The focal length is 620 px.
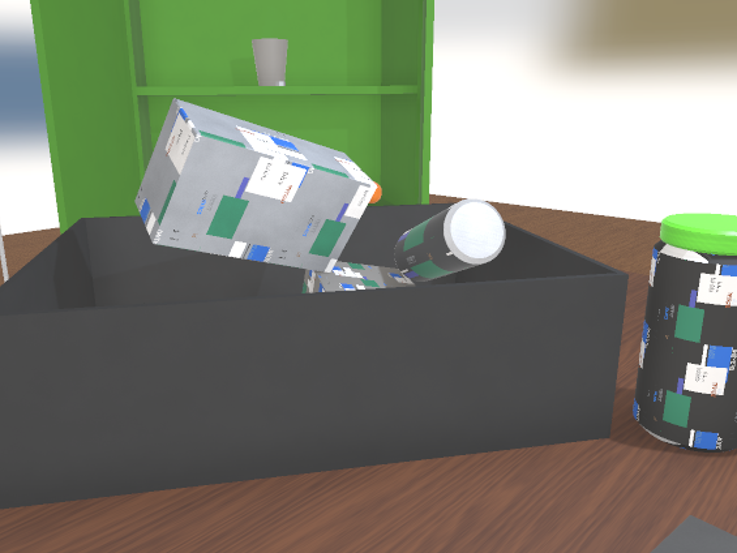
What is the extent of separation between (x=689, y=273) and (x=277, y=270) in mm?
398

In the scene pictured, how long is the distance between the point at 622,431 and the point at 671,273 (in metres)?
0.122

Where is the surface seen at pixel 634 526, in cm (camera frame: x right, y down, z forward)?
(14.9, 14.0, 35.7)

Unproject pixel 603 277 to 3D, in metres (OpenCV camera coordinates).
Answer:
(0.152, 0.000, 0.411)

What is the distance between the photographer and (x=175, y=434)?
1.226 feet

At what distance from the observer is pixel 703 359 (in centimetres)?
41.0

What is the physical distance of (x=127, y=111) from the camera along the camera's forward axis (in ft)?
4.151

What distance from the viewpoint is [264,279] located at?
0.663m

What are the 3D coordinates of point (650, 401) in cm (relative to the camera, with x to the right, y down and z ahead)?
(19.5, 8.7, 44.3)

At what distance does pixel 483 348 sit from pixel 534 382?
0.047 meters

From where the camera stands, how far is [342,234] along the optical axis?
1.809 feet

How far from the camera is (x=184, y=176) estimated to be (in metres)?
0.443

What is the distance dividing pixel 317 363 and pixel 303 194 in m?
0.173

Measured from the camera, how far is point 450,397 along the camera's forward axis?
0.410 meters

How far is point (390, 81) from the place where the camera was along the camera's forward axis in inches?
64.45

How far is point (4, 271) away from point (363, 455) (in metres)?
1.394

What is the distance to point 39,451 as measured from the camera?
358 mm

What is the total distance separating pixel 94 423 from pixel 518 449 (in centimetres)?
27.5
